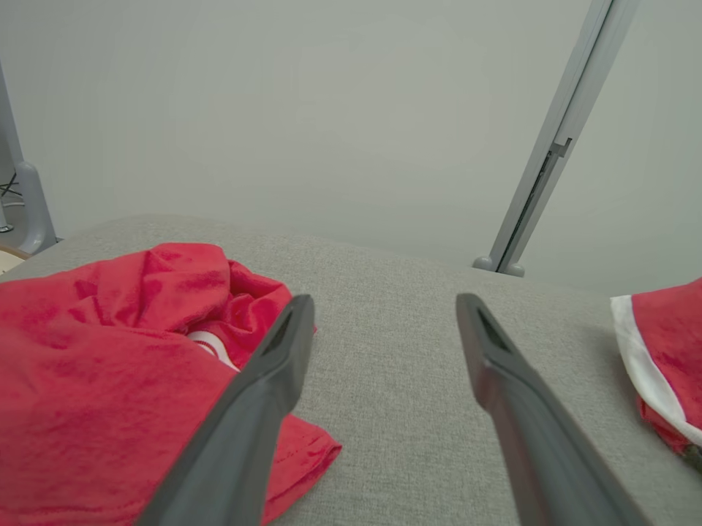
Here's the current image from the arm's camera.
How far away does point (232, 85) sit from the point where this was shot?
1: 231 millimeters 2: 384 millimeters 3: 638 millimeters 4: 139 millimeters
3
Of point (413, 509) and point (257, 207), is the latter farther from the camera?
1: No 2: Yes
2
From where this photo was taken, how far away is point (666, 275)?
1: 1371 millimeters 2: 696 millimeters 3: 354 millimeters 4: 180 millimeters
2
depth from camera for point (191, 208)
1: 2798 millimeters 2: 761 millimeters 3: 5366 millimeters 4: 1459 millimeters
2
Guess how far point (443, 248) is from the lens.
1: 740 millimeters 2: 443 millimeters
1
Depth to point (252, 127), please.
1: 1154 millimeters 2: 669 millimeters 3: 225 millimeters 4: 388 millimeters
2
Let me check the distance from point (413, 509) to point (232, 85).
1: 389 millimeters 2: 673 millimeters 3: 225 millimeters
2
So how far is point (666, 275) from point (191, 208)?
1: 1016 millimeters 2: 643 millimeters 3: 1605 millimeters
1
